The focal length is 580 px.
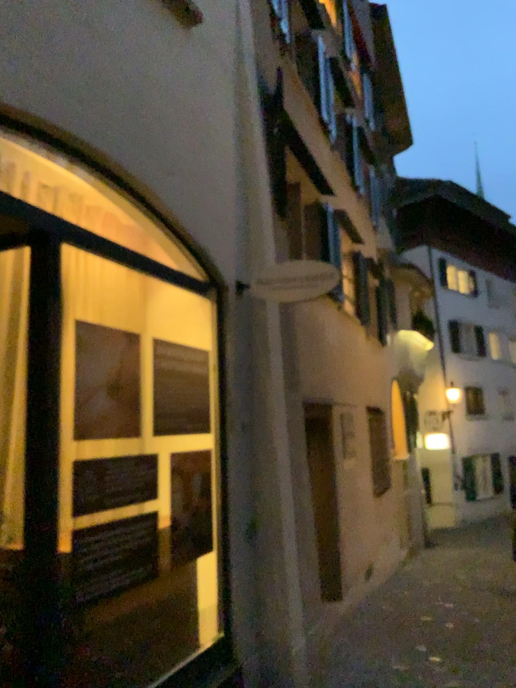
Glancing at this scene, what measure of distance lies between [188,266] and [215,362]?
656mm

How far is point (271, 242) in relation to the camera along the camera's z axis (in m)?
4.34

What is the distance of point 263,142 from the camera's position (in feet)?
15.1

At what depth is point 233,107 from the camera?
4.28 metres

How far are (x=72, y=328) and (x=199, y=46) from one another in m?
2.33

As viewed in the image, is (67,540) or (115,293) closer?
(67,540)

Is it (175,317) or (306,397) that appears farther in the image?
(306,397)

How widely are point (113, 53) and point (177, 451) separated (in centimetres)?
205

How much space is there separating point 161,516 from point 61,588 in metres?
0.72

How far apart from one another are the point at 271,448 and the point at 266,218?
170cm

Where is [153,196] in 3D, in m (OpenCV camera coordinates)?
(-0.56, -0.76, 3.12)

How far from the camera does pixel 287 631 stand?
12.7 ft

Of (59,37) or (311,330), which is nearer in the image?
(59,37)

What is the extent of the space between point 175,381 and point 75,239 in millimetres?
1047

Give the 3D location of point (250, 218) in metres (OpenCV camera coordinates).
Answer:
(-0.05, -0.87, 4.22)

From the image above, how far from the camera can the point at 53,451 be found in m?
2.29

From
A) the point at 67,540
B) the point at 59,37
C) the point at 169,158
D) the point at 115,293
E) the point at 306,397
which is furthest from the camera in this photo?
the point at 306,397

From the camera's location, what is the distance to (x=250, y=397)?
3938mm

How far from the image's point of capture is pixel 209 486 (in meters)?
3.49

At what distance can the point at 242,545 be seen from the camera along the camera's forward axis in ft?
12.3

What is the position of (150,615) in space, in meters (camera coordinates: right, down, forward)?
(-0.53, 1.38, 2.86)

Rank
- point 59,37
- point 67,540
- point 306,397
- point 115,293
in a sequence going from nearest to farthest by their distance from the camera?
point 67,540
point 59,37
point 115,293
point 306,397

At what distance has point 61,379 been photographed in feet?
7.79
